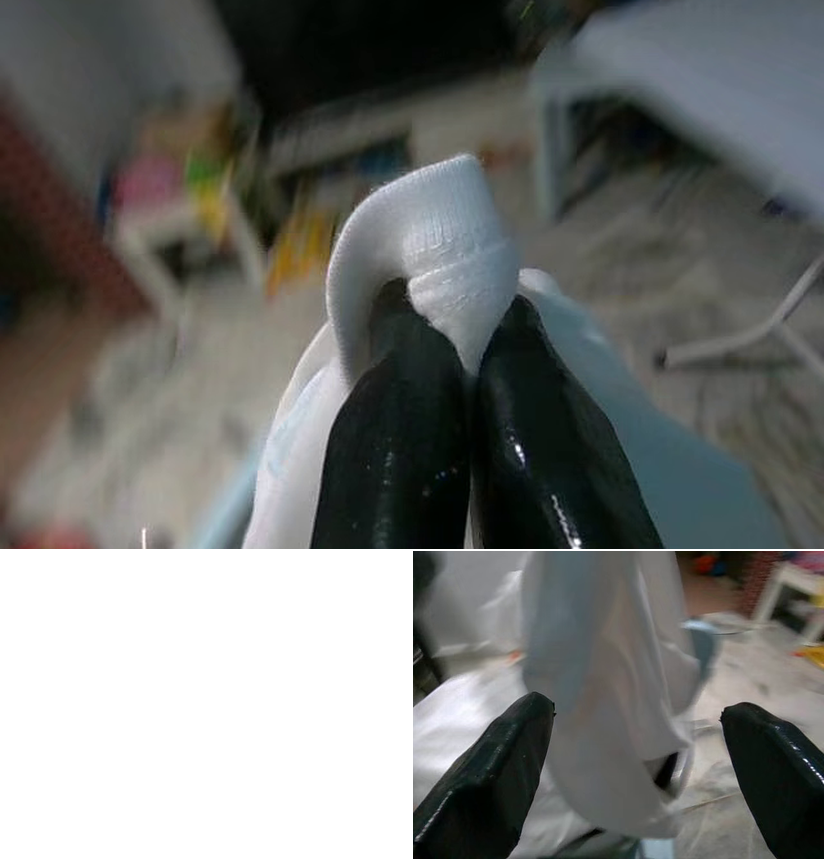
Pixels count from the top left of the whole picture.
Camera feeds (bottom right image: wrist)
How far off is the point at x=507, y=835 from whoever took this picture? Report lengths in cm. 6.6
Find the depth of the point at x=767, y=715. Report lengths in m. 0.083
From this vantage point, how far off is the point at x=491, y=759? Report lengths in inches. 2.3
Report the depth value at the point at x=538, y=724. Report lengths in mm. 82
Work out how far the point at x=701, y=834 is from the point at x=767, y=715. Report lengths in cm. 85.1
